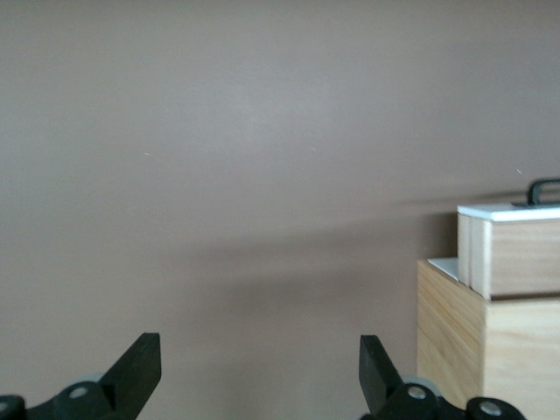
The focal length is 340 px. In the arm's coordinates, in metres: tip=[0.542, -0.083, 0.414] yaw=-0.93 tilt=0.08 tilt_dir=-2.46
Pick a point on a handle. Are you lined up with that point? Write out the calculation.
Handle: at (534, 194)
Where the gripper would land: (275, 209)
Offset right in the picture ≈ 0.335 m
Offset up in the picture ≈ 0.034 m
Picture right, in the arm's axes = (cos(yaw), sin(yaw)) = (cos(-0.93), sin(-0.93)) = (0.598, -0.802)
Picture up, in the arm's axes = (-sin(yaw), cos(yaw)) = (0.802, 0.598)
Move = offset right × picture right + offset up × picture up = 0.335 × (0.598, -0.802) + 0.034 × (0.802, 0.598) = (0.228, -0.248) m
New position = tip + move = (0.542, -0.083) + (0.228, -0.248) = (0.770, -0.331) m
Length of the move = √(0.228² + (-0.248)²) = 0.337 m
Lined up (within 0.02 m)? 0.337 ≥ 0.02, so no
